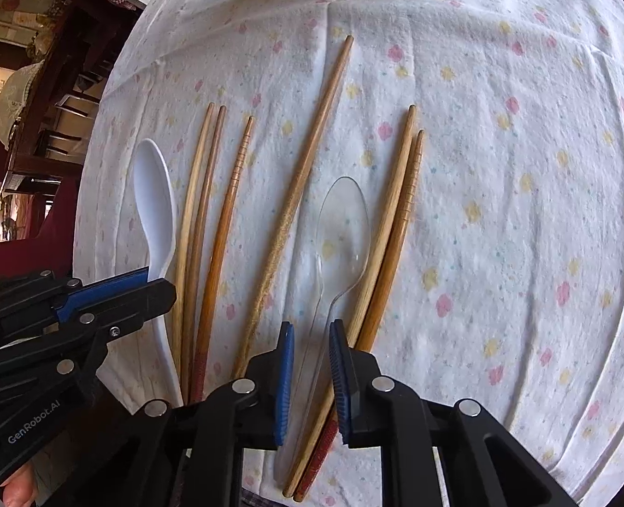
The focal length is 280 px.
What's the range from the camera to pixel (401,203)?
A: 0.349 m
B: 0.070 m
C: 0.120 m
D: 0.204 m

C

Which has the lower depth value, pixel (244,352) or pixel (85,365)?
A: pixel (85,365)
B: pixel (244,352)

A

distance from camera to pixel (279,140)?
A: 0.147 m
B: 0.313 m

A

Between pixel (485,153) and pixel (344,417), what's closest to the camera?
A: pixel (344,417)
B: pixel (485,153)

A

Is pixel (375,342) less than 0.2 m away from where the picture was taken?
A: Yes
B: No

A

Between pixel (485,153) and pixel (279,140), what's the distance?
A: 0.054 m
B: 0.106 m

B

Could you tell me how far apart pixel (244,352) and pixel (344,417) really are?
A: 0.097 m
B: 0.048 m

A

